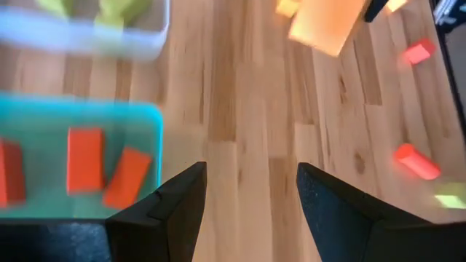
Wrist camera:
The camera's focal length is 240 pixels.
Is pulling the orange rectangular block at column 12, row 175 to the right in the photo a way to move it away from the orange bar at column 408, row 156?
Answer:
no
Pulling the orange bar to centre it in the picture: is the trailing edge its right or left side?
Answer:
right
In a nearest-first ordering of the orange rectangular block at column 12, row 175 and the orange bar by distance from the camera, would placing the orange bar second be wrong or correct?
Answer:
correct
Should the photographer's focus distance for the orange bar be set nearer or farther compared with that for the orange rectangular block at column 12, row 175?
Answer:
farther
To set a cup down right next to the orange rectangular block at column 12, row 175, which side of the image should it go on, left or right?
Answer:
left
